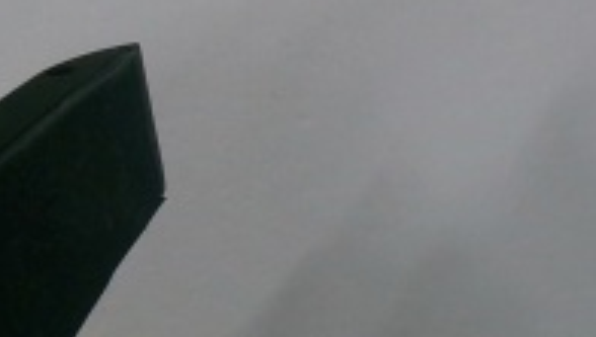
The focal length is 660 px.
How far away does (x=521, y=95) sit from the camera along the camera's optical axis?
0.150 m

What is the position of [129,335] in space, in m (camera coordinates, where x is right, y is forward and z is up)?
(-0.032, 0.143, -0.032)

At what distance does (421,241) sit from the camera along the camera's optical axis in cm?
14.0

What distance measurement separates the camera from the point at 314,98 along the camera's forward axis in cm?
15.9

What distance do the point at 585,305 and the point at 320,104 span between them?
0.242ft

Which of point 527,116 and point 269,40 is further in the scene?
point 269,40

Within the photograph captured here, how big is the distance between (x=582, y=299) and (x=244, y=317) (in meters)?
0.068

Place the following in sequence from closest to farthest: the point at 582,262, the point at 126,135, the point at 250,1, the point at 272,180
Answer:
1. the point at 126,135
2. the point at 582,262
3. the point at 272,180
4. the point at 250,1

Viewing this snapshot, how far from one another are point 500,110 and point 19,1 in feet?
0.423

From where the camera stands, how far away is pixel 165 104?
16.5cm

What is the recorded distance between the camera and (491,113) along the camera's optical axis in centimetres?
14.9

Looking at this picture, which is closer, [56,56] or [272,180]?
[272,180]

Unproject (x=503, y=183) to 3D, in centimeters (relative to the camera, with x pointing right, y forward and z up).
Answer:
(4.5, 14.2, -0.4)

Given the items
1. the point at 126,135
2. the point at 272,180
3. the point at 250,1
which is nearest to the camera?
the point at 126,135

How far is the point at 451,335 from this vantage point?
5.16 inches

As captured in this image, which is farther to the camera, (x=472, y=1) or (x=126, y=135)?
(x=472, y=1)

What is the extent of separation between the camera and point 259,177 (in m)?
0.152

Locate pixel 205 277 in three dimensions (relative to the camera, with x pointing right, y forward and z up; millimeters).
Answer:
(-18, 145, -22)

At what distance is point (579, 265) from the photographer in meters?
0.132

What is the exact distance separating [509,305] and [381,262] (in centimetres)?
2.7

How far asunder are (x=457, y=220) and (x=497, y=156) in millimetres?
18

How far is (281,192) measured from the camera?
150 mm

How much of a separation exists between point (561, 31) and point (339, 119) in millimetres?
60
